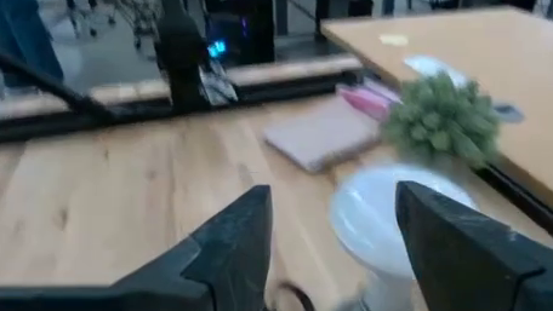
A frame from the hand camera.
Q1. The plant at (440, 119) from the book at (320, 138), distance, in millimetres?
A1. 198

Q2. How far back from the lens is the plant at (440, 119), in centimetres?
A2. 45.1

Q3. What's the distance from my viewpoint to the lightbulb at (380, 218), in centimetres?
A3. 23.2

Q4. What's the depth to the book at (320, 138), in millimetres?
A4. 605

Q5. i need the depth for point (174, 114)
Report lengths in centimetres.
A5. 69.7

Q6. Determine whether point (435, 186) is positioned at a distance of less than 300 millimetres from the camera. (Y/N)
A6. Y

